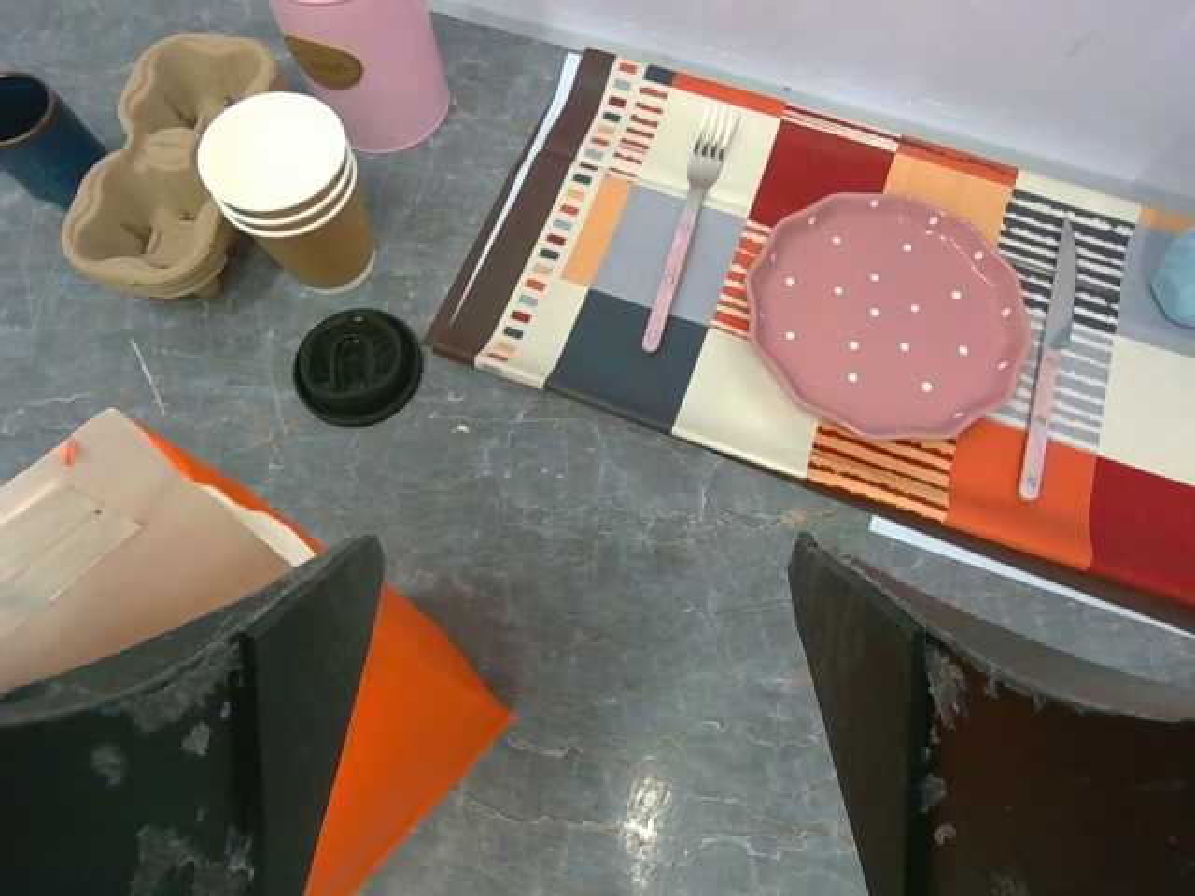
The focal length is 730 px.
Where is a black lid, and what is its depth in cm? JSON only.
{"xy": [359, 364], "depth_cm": 50.1}
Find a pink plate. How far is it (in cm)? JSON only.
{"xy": [889, 325], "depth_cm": 51.4}
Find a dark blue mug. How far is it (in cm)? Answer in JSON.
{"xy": [47, 148], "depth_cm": 50.5}
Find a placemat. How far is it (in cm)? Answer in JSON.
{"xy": [549, 299], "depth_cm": 53.4}
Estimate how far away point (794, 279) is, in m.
0.53
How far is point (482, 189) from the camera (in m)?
0.57
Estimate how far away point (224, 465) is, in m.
0.49
